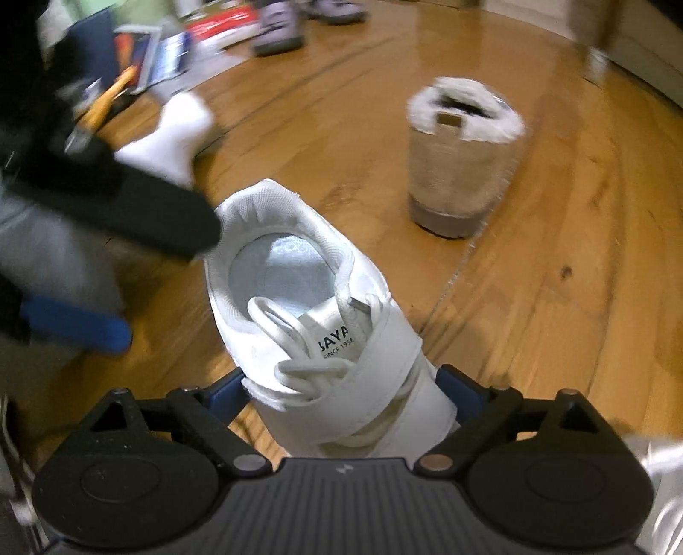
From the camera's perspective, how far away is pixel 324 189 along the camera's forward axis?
306 millimetres

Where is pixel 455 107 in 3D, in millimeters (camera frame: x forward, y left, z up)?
(252, -106, 174)

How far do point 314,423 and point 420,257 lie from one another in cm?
19.1

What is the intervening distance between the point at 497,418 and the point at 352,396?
0.045 meters

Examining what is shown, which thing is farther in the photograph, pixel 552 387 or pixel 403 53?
pixel 403 53

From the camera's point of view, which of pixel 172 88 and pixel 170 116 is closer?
pixel 170 116

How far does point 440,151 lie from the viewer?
0.229 metres

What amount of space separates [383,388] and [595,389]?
216 mm

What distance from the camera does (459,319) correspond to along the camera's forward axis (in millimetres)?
233

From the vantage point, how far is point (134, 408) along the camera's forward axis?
0.069 meters

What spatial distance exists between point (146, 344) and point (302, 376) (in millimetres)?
214

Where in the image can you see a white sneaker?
(316, 316)

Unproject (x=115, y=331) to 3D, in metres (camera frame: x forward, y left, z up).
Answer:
(0.232, 0.198, -0.031)

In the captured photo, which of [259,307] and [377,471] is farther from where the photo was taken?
[259,307]

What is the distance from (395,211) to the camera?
0.936 ft

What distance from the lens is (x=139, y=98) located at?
20.56 inches

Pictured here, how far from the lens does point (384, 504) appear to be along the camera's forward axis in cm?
4.6

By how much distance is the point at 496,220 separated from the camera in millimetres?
273
